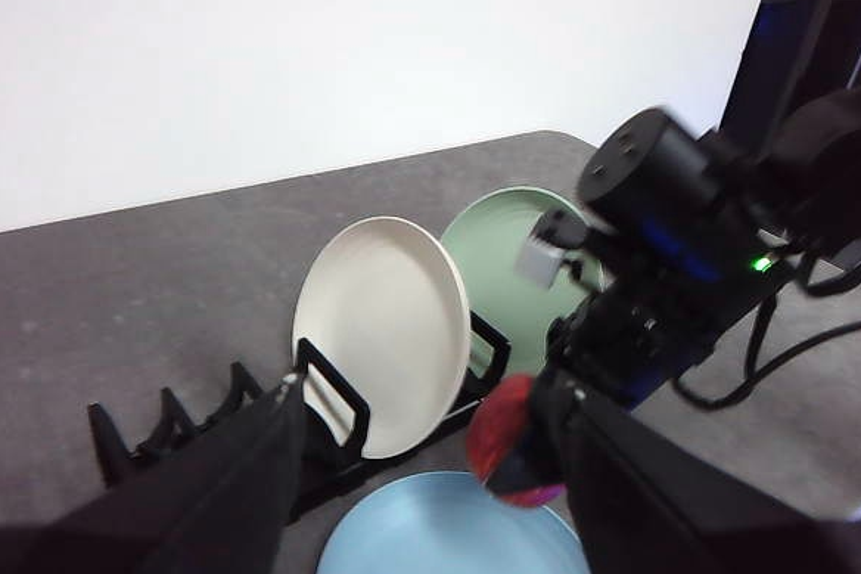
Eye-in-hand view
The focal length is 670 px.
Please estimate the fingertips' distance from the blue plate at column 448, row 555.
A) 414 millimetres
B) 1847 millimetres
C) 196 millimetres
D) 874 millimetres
A)
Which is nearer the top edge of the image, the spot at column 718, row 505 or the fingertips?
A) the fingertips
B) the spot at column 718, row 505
A)
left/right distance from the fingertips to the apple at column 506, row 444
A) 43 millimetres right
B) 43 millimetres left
A)
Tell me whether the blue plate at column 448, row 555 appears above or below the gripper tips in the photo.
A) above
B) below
B)
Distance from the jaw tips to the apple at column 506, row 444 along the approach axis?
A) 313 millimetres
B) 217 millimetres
B)
